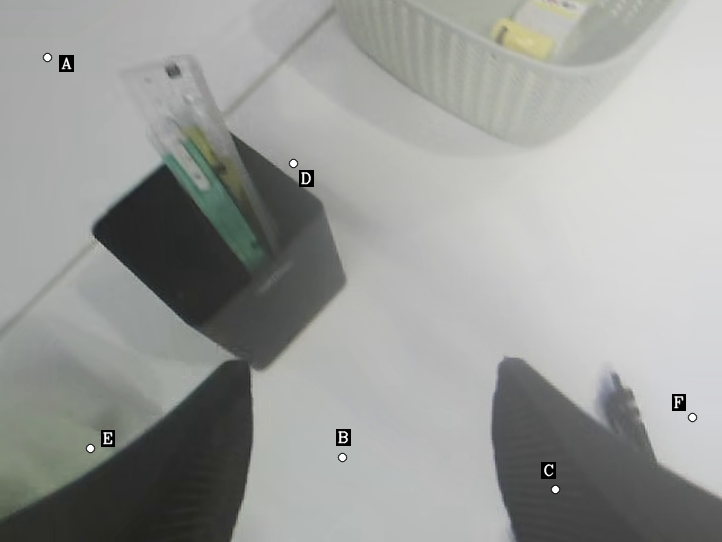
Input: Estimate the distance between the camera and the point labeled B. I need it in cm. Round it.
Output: 29 cm
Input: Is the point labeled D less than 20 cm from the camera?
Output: no
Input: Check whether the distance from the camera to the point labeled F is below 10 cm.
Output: no
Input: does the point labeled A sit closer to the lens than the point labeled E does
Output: no
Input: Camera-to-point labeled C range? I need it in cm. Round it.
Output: 9 cm
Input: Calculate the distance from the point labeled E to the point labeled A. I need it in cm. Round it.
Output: 31 cm
